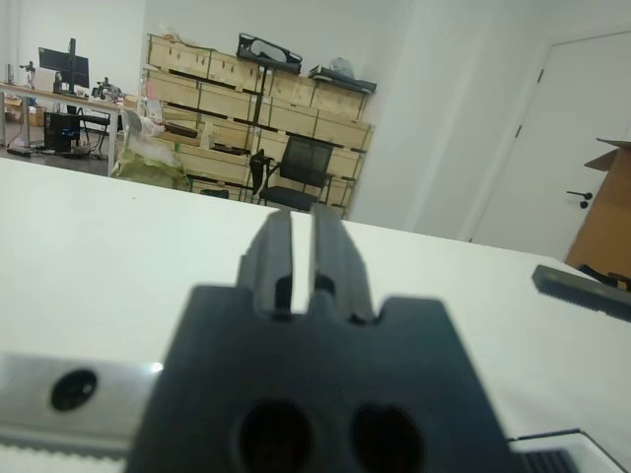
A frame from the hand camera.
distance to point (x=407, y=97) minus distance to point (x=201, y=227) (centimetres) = 179
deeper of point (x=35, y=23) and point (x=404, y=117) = point (x=35, y=23)
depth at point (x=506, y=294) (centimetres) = 44
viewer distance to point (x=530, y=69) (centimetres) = 212
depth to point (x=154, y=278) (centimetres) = 28
